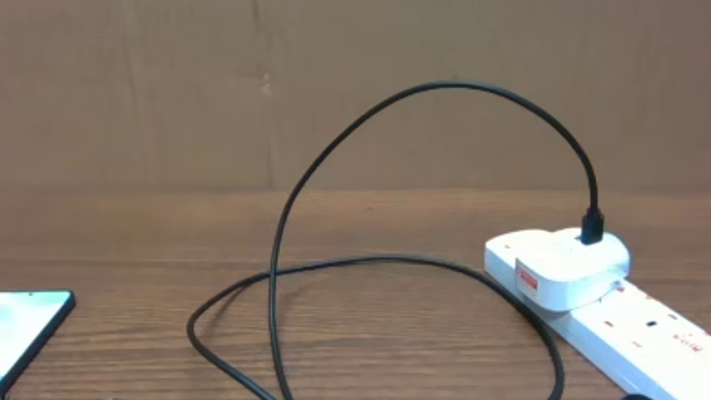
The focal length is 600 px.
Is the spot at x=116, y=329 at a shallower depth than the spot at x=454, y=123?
yep
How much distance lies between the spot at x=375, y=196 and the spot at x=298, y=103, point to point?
12.7 centimeters
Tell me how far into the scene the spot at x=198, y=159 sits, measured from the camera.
65.8 centimeters
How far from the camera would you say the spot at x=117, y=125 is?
65.1 centimeters
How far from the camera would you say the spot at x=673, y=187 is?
61.2 centimeters
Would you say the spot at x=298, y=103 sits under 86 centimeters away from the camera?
yep
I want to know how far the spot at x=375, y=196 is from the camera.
63.3 centimeters
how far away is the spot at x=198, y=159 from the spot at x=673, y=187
49.9 centimeters
